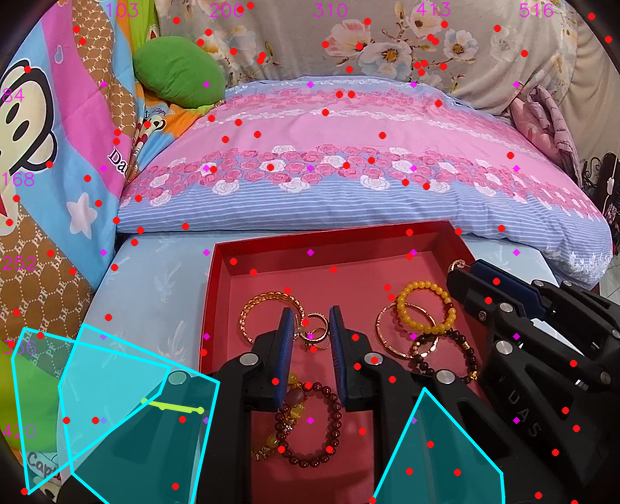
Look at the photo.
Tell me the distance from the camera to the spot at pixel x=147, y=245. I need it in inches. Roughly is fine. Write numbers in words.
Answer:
eleven inches
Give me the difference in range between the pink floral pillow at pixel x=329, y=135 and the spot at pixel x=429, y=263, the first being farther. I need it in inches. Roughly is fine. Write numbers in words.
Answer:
six inches
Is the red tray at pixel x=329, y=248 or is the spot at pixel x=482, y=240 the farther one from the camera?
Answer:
the spot at pixel x=482, y=240
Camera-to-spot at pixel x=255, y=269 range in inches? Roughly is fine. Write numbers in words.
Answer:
nine inches
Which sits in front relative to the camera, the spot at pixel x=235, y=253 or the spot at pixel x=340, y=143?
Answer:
the spot at pixel x=235, y=253
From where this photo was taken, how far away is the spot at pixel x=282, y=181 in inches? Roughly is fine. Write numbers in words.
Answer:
twelve inches
